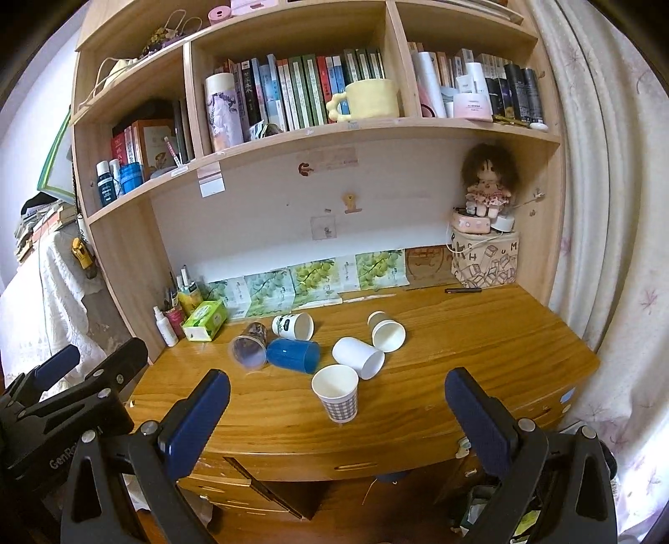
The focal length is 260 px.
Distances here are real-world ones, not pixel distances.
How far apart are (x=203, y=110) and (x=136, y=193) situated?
214 millimetres

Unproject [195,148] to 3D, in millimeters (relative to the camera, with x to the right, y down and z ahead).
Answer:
(-254, -261, 355)

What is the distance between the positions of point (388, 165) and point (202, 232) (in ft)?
1.945

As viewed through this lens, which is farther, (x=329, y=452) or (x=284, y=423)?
(x=284, y=423)

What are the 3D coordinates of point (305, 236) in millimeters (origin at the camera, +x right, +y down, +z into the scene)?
(-99, -171, 745)

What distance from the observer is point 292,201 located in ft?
2.274

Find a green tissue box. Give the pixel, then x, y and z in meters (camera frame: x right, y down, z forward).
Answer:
(206, 320), at (-0.367, 0.072, 0.651)

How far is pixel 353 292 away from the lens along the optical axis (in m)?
0.782

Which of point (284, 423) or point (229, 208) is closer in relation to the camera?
point (284, 423)

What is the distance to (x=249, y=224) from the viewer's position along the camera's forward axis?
718 millimetres

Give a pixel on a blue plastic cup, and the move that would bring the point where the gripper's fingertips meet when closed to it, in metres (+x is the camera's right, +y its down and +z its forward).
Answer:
[293,355], offset (-0.090, 0.082, 0.366)

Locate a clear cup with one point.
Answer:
[250, 345]

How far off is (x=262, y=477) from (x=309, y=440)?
0.209 metres

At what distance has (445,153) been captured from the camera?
2.060ft

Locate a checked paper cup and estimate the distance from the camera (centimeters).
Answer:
(338, 393), 37.6 centimeters

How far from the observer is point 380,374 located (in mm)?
481

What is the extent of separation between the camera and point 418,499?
741mm

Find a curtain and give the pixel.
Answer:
(606, 251)

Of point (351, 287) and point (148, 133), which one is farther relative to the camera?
point (351, 287)

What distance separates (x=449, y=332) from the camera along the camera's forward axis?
551 millimetres

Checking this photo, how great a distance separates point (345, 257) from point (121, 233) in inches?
26.70

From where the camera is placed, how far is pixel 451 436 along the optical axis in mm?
350

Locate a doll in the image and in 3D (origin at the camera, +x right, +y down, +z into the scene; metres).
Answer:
(488, 190), at (0.416, -0.288, 0.587)
